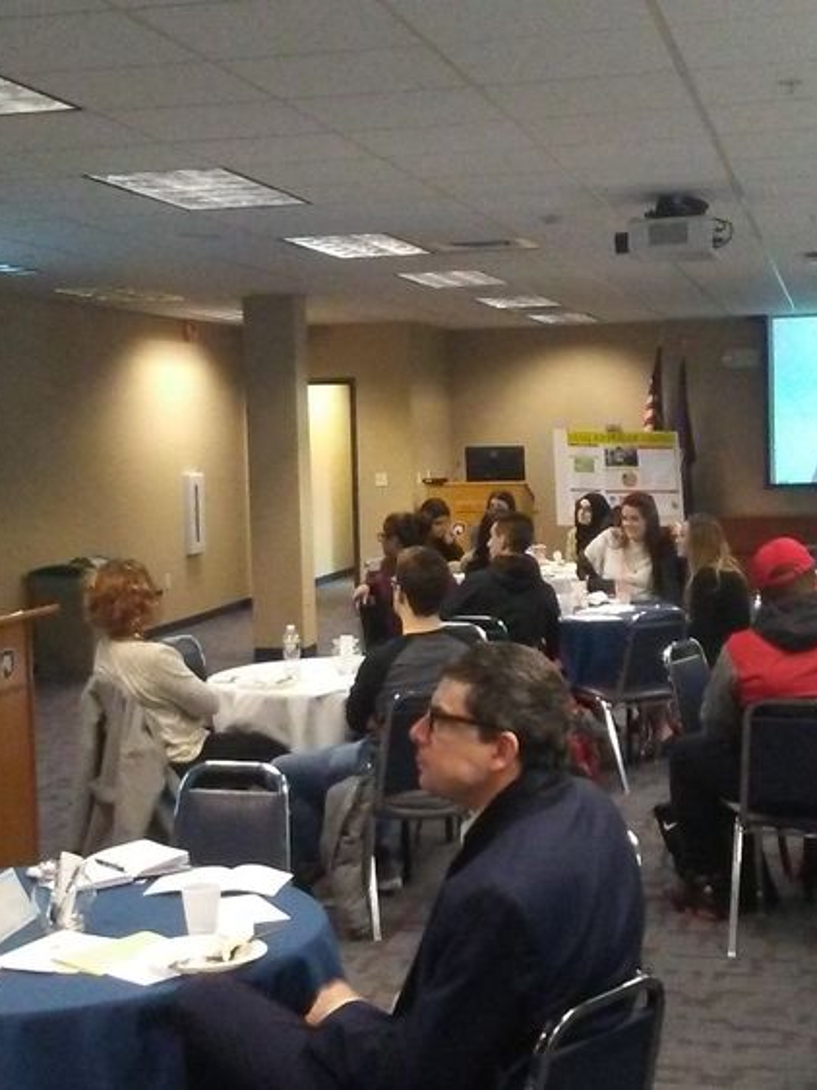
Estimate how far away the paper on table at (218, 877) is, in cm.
317.2
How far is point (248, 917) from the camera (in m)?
2.920
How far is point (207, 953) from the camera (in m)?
2.691
